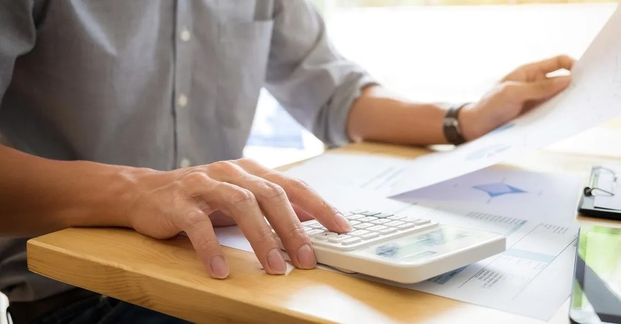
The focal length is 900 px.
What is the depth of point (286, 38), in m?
1.308
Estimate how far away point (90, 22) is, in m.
1.000
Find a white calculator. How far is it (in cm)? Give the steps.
Location: (401, 245)
Endpoints: (280, 244), (505, 247)
Apparent span = sqrt((505 - 280)**2 + (247 - 244)**2) = 225 px
Actual span ~ 17.8 cm
Depth = focal length * actual span / apparent span = 900 * 17.8 / 225 = 71.2 cm
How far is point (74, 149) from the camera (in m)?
1.039
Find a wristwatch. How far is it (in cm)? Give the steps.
Location: (453, 126)
Endpoints: (453, 106), (454, 144)
Apparent span = sqrt((454 - 453)**2 + (144 - 106)**2) = 38 px
Actual span ~ 4.9 cm
Depth = focal length * actual span / apparent span = 900 * 4.9 / 38 = 116.1 cm
